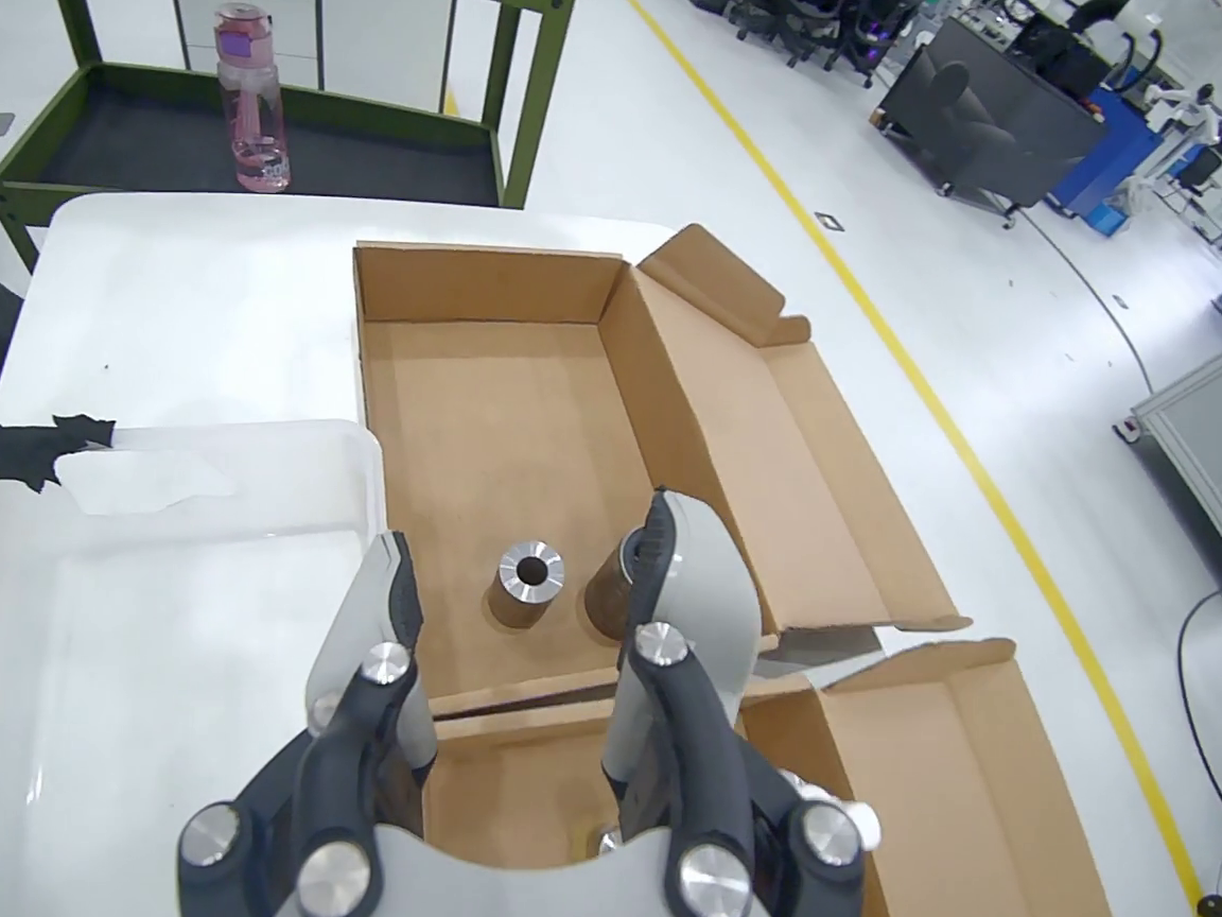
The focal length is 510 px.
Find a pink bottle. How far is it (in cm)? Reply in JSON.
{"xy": [252, 102], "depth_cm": 62.8}
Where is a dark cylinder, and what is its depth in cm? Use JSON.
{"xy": [611, 601], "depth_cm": 30.0}
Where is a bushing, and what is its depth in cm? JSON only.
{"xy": [527, 578], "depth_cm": 30.4}
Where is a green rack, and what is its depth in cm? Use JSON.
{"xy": [202, 165], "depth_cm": 71.4}
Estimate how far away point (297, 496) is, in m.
0.292
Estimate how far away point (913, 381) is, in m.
1.685
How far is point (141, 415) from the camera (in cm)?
33.5
